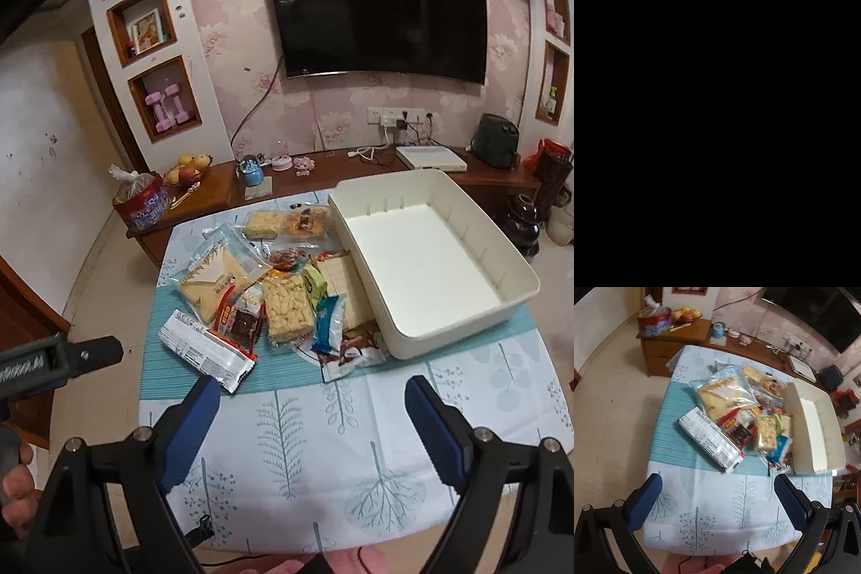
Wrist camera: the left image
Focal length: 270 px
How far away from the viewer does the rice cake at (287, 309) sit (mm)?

358 mm

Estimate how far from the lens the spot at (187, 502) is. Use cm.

25.6 cm

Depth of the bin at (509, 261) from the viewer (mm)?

306 mm

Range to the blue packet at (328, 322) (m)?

0.342 m

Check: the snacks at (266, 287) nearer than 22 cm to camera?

No

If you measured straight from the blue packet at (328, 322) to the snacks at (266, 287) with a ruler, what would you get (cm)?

10.2 cm

